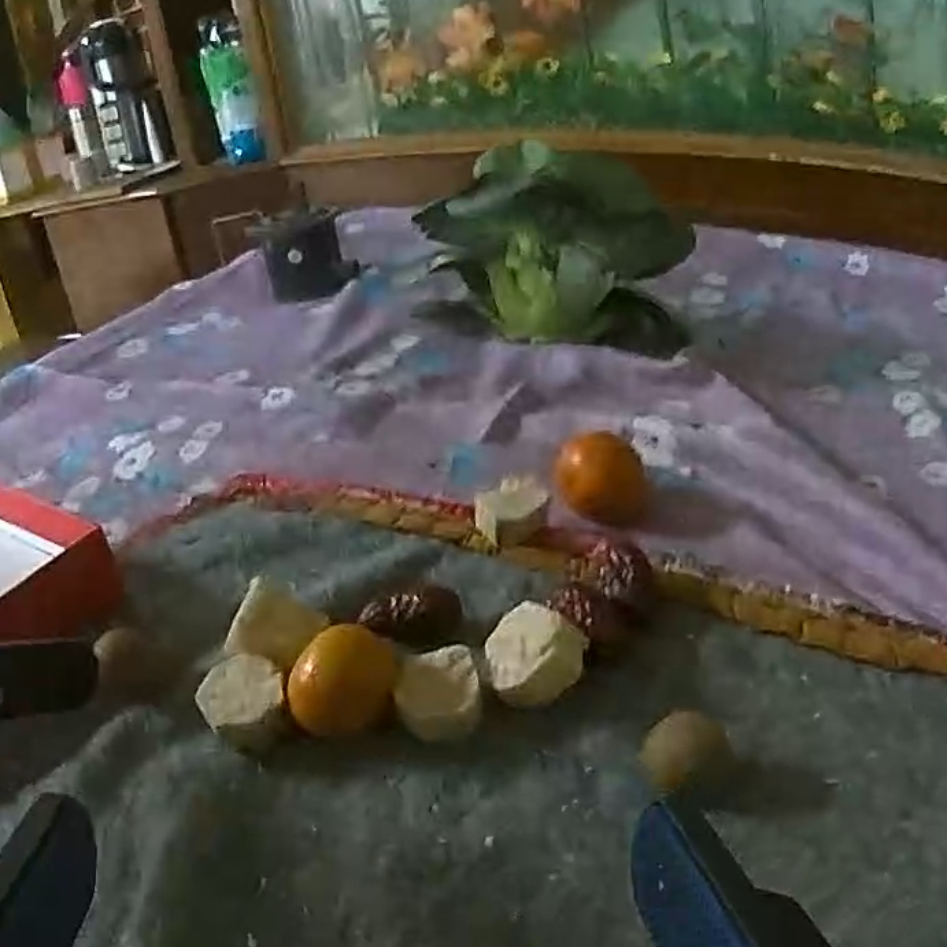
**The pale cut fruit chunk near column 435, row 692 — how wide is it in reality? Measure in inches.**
~0.9 in

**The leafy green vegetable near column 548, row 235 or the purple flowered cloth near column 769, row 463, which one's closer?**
the purple flowered cloth

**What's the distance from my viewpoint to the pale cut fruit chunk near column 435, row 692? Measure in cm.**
~23.3 cm

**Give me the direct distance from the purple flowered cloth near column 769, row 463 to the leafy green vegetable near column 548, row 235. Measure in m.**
~0.188 m

